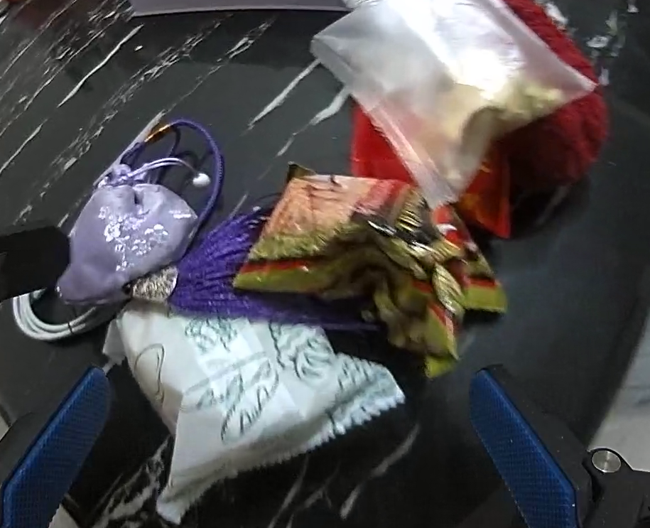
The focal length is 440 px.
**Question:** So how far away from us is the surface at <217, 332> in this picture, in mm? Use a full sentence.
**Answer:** The surface at <217, 332> is at a depth of 133mm.

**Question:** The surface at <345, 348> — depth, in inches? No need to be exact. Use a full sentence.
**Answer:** The distance from the camera to the surface at <345, 348> is 7in.

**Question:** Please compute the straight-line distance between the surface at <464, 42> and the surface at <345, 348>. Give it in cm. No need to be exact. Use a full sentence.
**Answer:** The direct distance between the surface at <464, 42> and the surface at <345, 348> works out to 13cm.

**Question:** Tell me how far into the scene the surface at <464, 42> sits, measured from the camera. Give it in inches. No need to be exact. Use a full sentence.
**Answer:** From where the picture was taken, the surface at <464, 42> is about 6in away.

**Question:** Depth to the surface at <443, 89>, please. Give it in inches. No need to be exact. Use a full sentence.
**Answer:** Seen from the camera, the surface at <443, 89> lies at a depth of 6in.

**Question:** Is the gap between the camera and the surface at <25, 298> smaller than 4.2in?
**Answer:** no

